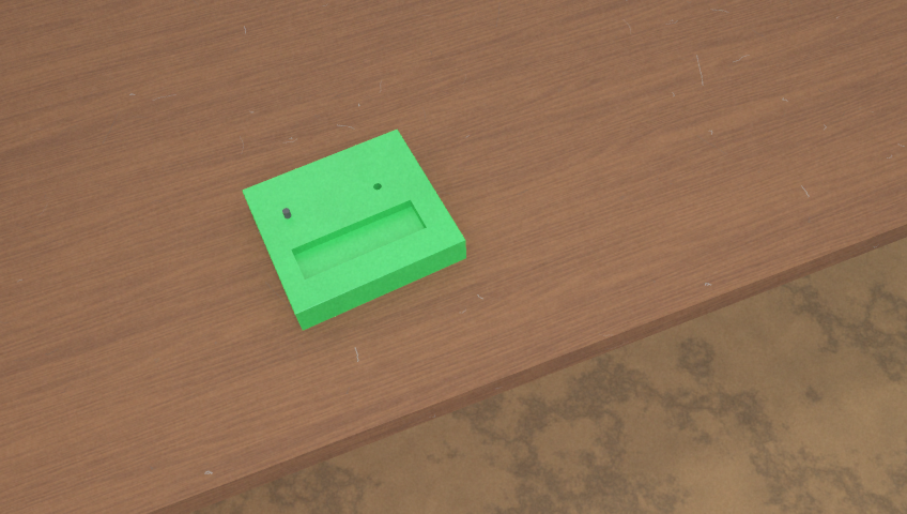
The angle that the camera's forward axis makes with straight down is 33°.
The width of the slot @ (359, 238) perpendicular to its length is 0.029 metres.
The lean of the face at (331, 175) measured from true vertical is 90°.
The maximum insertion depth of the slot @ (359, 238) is 0.008 metres.
